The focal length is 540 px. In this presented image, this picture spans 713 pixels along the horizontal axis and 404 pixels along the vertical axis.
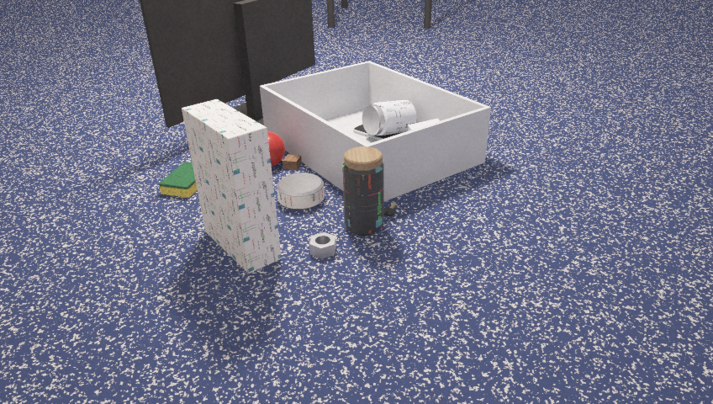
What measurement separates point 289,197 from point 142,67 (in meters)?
1.058

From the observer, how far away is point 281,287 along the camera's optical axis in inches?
31.01

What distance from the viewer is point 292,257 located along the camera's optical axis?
0.849 meters

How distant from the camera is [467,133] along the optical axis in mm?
1049

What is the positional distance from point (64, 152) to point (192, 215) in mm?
445

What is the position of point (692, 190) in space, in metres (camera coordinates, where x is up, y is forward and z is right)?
(0.021, 1.004, 0.621)

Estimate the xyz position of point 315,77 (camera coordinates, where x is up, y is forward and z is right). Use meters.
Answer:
(0.290, 1.260, -0.095)

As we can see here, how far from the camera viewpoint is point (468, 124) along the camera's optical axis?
1.041m

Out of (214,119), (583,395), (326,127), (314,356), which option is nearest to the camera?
(583,395)

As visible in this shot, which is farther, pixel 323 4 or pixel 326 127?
pixel 323 4

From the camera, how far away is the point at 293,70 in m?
1.416

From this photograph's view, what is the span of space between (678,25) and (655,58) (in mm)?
513

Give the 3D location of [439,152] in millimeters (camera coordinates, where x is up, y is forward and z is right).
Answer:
(93, 1024, 156)

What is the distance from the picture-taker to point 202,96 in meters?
1.179

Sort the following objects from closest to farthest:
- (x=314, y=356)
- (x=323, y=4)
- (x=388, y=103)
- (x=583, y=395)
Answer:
1. (x=583, y=395)
2. (x=314, y=356)
3. (x=388, y=103)
4. (x=323, y=4)

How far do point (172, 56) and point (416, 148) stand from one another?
52.4 centimetres

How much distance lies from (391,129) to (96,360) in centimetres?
74.1

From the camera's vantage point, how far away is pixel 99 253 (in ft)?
2.849

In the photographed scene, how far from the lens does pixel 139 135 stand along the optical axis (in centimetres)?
127.6

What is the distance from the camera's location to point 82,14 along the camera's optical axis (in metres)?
2.475

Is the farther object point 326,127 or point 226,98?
point 226,98

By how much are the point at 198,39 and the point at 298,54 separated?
0.342 metres
